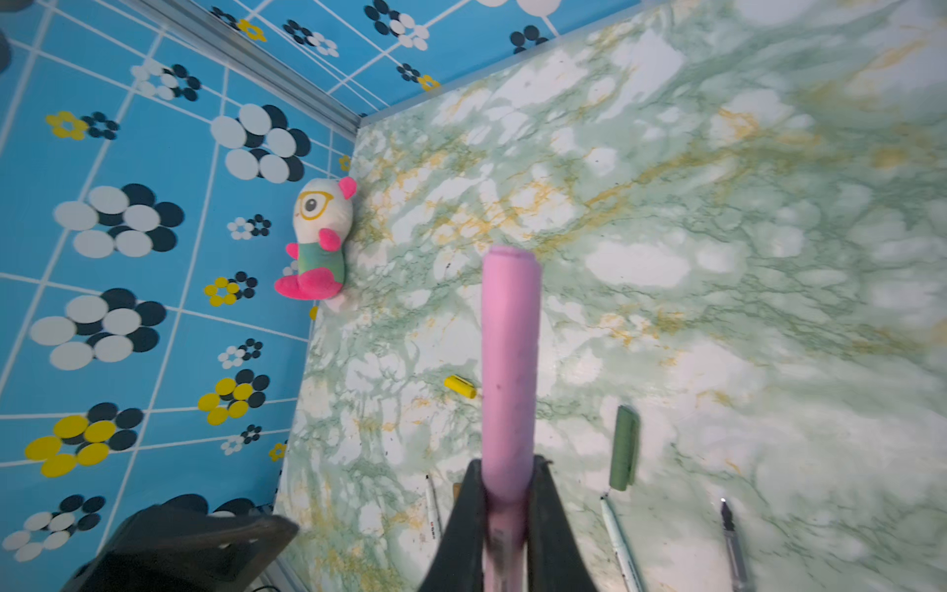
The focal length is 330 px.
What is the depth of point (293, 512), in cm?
52.5
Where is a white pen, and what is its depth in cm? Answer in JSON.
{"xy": [623, 553], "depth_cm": 24.5}
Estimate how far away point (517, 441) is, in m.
0.075
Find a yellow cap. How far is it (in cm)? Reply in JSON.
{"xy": [455, 383], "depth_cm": 36.7}
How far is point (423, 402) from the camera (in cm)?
40.4
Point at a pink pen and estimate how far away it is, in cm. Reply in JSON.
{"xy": [511, 268], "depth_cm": 6.4}
